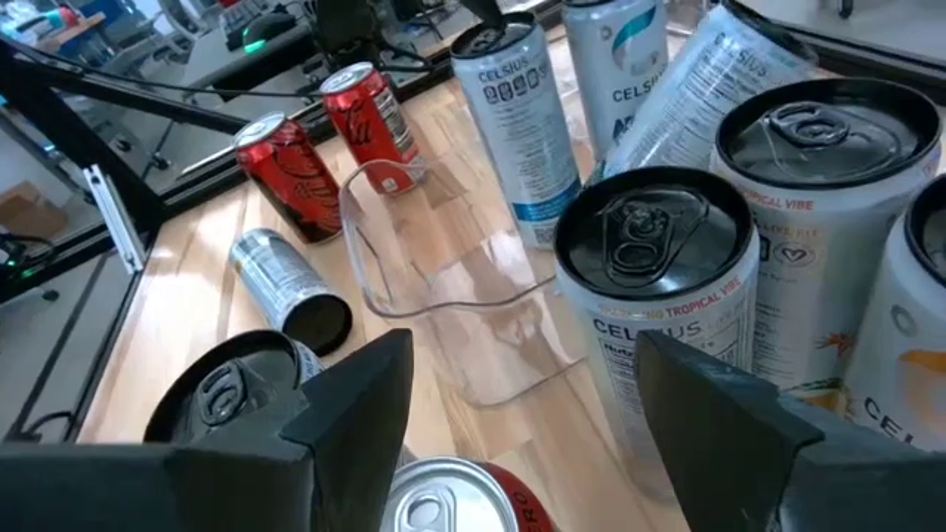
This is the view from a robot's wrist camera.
<question>From this camera angle, which side of the silver-topped can @ x=651, y=244 should you avoid searching to find the dark can @ x=235, y=392: left or right?
(A) left (B) right</question>
<answer>(B)</answer>
<question>If the camera had to face the silver-topped can @ x=651, y=244 squarely, which way would it rotate, right or left?
(A) left (B) right</question>
<answer>(B)</answer>
<question>Which side edge of the image does the red can @ x=444, y=504 fail to be nearer to than the dark can @ x=235, y=392, left or right?
(A) left (B) right</question>
<answer>(A)</answer>
